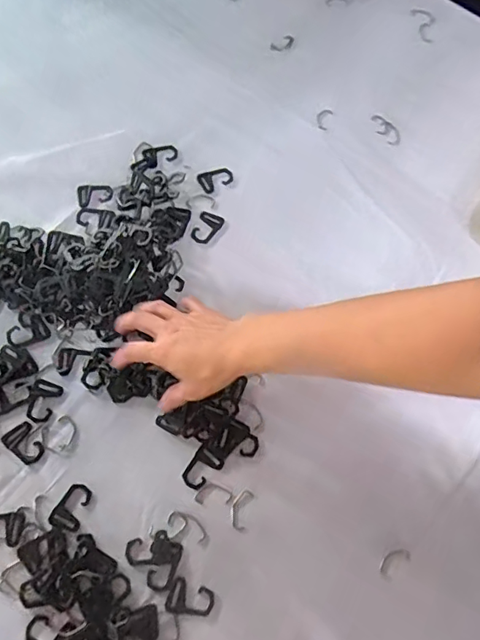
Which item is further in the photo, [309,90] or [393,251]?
[309,90]

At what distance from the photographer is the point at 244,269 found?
1.917 feet

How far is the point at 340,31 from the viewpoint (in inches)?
28.37

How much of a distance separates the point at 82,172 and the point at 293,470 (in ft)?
1.43

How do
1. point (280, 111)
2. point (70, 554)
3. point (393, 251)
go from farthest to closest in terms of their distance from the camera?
point (280, 111) → point (393, 251) → point (70, 554)

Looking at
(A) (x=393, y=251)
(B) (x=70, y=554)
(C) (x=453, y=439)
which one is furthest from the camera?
(A) (x=393, y=251)

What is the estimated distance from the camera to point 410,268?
581 mm

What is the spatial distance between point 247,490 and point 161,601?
12.4 centimetres

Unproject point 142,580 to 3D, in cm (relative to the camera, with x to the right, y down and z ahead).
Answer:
(-9.0, 24.0, 45.4)

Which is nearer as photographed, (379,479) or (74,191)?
(379,479)

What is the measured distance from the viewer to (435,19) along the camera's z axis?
72.1 cm

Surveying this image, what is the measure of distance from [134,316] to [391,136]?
42.5cm

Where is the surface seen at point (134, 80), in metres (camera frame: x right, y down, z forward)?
(-0.144, -0.326, 0.673)

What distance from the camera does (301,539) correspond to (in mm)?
473

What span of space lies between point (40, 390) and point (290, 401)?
261mm

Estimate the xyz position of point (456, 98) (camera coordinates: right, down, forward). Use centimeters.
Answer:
(30.9, -31.5, 70.1)

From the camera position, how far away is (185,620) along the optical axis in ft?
1.46

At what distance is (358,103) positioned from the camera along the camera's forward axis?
26.15 inches

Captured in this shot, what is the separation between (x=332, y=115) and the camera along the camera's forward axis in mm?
656

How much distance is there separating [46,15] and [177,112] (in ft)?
0.83

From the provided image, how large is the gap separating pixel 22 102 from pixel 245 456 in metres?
0.54

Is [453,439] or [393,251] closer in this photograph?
[453,439]

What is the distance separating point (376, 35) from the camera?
723 mm
